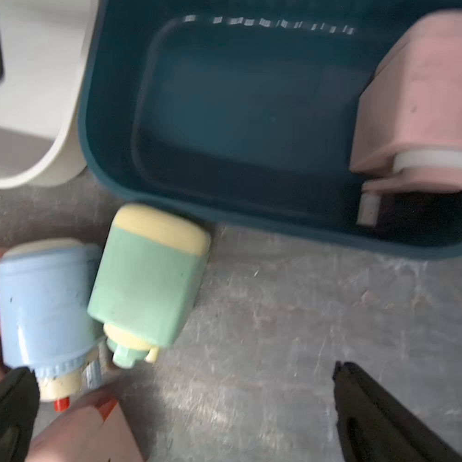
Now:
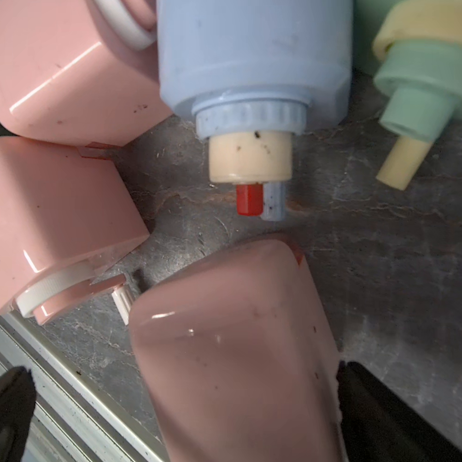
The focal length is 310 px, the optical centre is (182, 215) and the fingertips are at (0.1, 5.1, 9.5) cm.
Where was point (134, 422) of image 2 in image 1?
out of view
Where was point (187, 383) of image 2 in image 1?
out of view
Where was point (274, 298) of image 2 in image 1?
[66, 460]
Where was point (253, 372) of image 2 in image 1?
out of view
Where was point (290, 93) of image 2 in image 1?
[67, 358]
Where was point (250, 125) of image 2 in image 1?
[48, 375]
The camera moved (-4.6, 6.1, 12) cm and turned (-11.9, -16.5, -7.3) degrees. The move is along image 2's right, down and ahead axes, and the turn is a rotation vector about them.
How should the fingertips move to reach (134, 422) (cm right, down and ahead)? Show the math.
In image 1: out of view, so can't triangulate
Depth ≈ 20.7 cm
Right of the camera ≈ -3.2 cm
Down from the camera ≈ 12.9 cm
Offset = (right, down, depth) - fingertips = (-3.2, 12.9, 20.7) - (0.1, 5.1, 9.5) = (-3.3, 7.8, 11.2) cm
Between the fingers? no
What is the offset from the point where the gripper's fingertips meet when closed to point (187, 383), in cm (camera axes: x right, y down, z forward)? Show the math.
In image 1: out of view, so can't triangulate
Depth ≈ 9.2 cm
Right of the camera ≈ 0.2 cm
Down from the camera ≈ 4.7 cm
Offset = (right, down, depth) - fingertips = (0.2, 4.7, 9.2) - (0.1, 5.1, 9.5) = (0.1, -0.4, -0.3) cm
Between the fingers? yes
